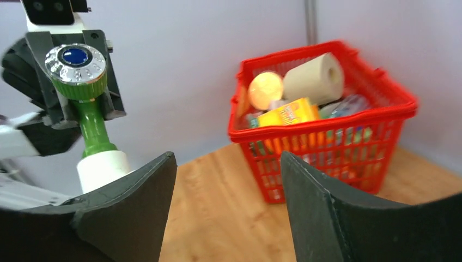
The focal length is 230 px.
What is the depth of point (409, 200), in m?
0.485
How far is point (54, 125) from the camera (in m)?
0.239
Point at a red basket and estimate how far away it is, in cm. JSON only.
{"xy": [360, 158], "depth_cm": 44.2}
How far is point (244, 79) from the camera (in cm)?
70.6
